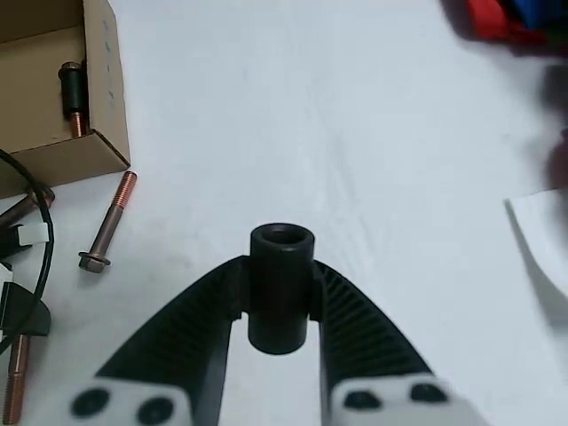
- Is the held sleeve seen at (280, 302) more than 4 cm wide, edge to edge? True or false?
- false
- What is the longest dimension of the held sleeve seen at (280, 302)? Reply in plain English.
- close to 4.4 cm
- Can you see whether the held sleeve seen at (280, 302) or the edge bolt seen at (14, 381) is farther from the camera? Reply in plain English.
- The edge bolt sits farther back.
